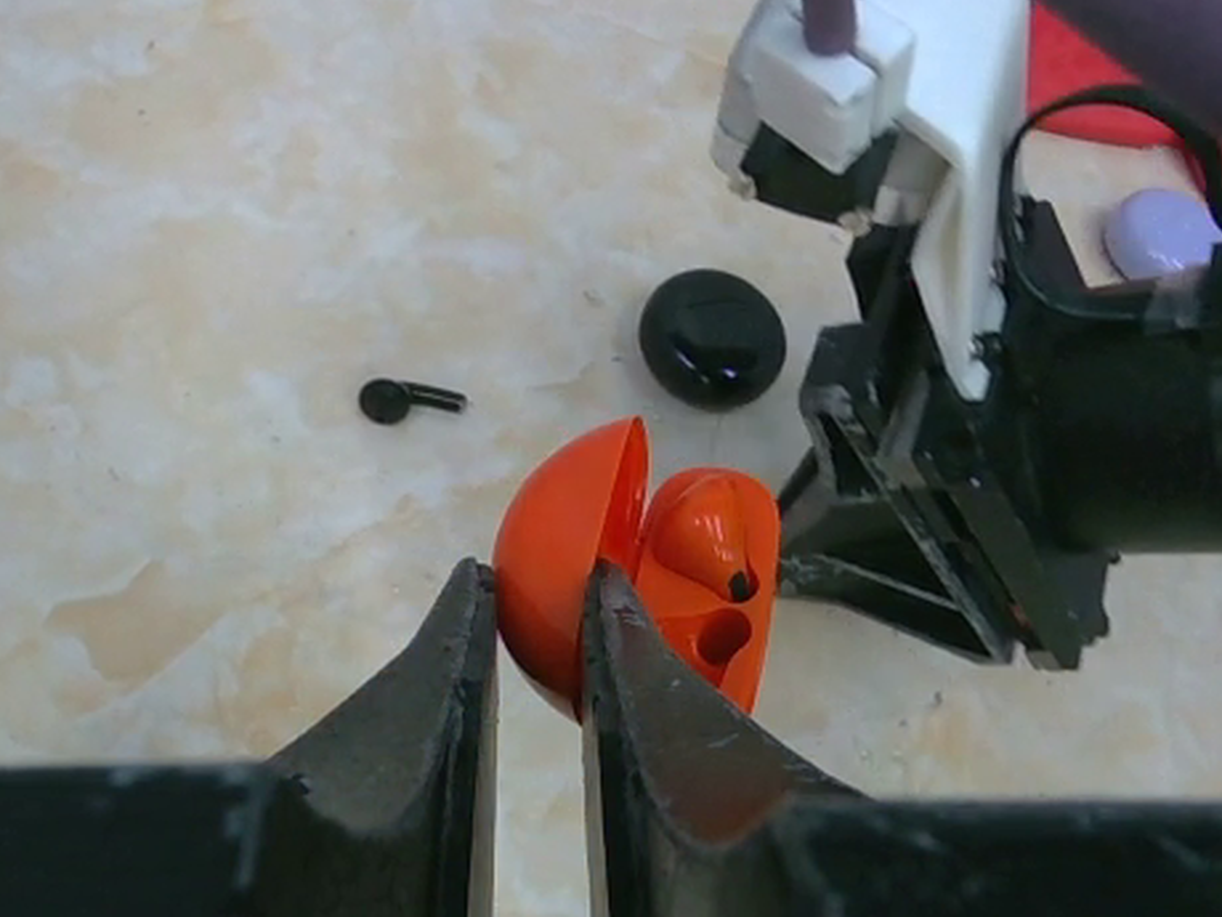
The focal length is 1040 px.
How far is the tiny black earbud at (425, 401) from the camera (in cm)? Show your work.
Real size ≈ 3.2 cm
Edge pixels: (359, 401), (466, 401)
Apparent size = 466 - 359 = 107 px
Distance from the camera = focal length × real size / apparent size = 1040 × 3.2 / 107 = 31.1 cm
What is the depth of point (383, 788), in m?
0.08
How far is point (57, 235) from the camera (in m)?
0.32
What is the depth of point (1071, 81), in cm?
45.8
